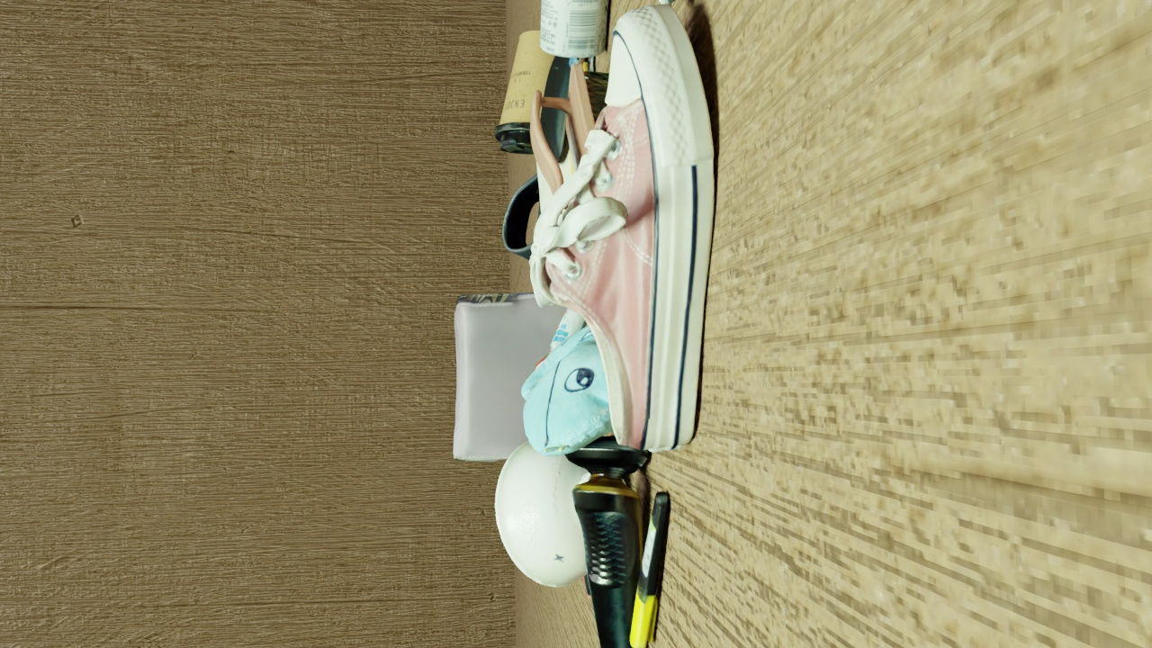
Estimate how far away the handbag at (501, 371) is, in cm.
98.5
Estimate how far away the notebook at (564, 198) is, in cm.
83.8
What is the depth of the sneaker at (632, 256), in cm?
44.5
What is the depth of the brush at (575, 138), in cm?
62.3
